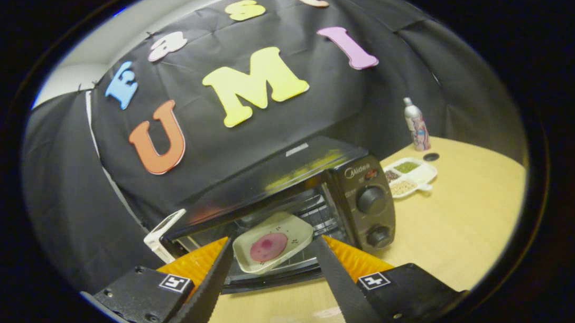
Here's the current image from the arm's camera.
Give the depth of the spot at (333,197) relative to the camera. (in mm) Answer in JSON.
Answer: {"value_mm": 196}
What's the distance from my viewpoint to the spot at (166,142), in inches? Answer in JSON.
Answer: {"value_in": 22.6}
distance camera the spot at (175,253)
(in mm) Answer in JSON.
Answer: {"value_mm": 206}
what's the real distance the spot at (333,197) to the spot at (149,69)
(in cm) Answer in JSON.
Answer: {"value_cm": 95.6}
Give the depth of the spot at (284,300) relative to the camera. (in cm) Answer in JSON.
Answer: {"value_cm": 19.1}
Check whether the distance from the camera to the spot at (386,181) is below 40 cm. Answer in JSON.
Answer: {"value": true}
